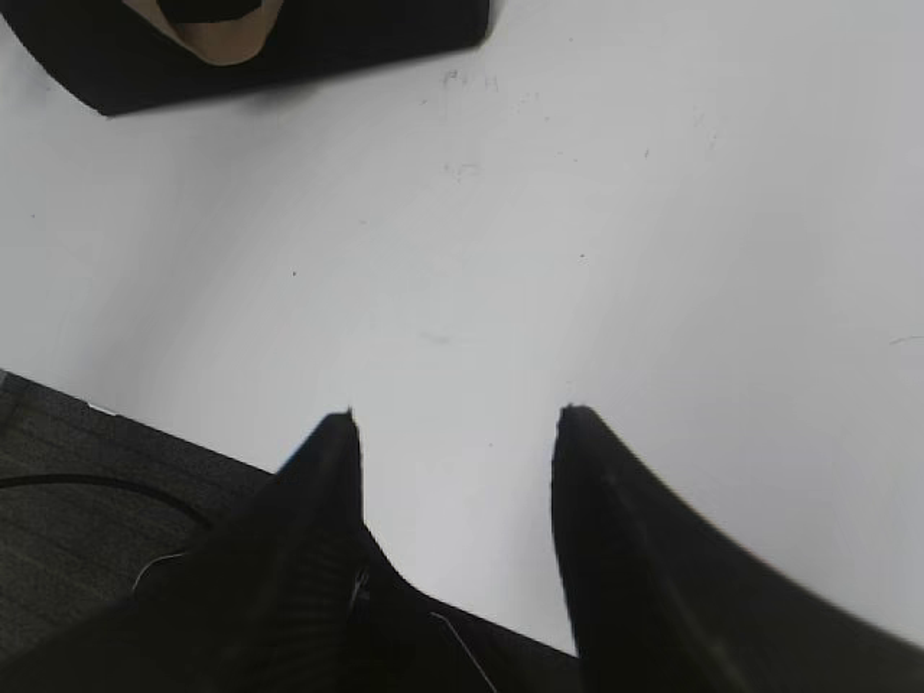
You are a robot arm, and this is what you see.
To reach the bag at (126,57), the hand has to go left.
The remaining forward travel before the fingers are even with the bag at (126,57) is 32.8 cm.
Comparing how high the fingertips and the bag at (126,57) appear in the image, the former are lower.
